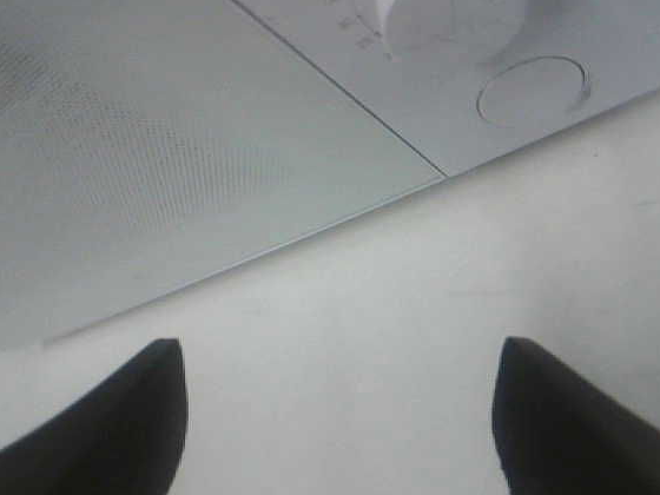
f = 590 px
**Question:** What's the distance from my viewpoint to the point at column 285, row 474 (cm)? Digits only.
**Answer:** 27.0

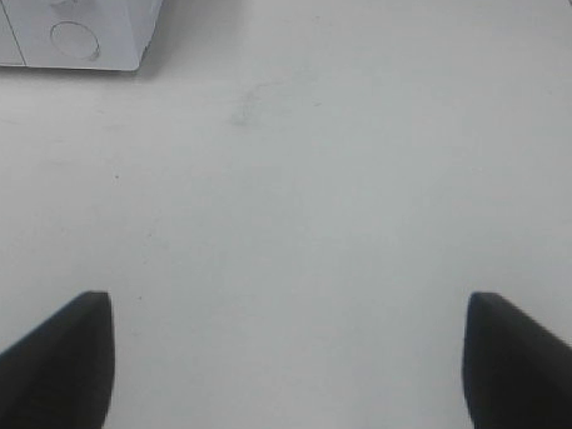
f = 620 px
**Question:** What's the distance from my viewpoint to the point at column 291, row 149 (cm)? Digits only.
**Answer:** 48.3

